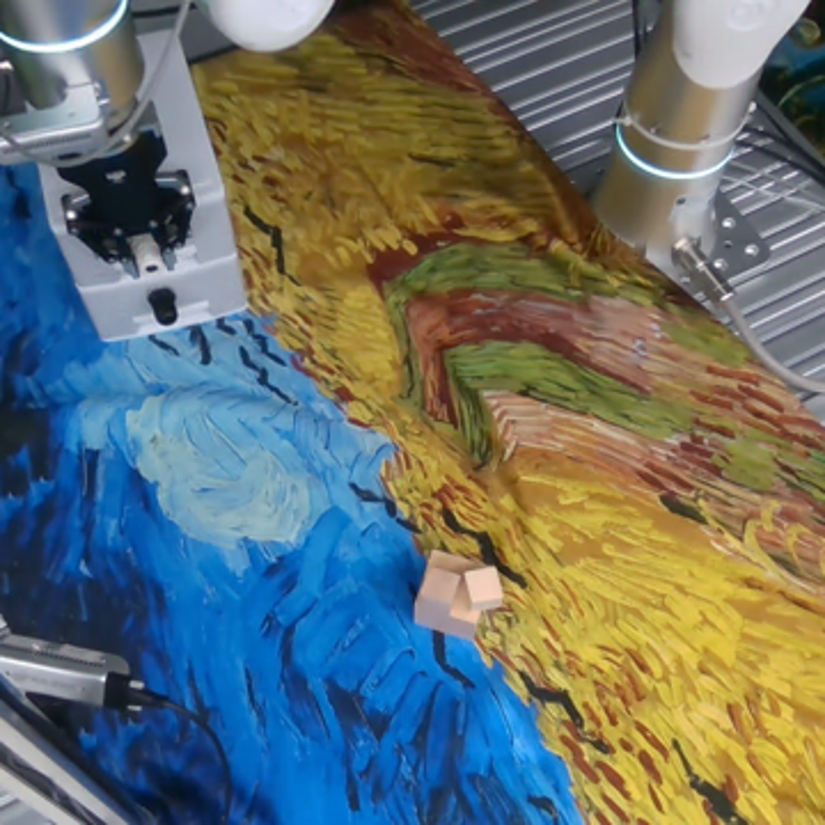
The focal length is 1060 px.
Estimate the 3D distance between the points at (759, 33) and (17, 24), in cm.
61.7
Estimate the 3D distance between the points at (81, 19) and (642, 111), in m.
0.561
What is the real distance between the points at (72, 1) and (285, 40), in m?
0.148
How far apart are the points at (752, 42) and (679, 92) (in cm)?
8.4
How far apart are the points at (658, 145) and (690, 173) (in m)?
0.049
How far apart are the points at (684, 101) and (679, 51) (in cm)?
5.8
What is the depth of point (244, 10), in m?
0.678
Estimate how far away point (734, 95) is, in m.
1.002
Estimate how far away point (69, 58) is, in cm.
76.1
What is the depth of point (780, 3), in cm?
90.3
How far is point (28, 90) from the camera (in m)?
0.795
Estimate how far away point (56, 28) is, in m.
0.732
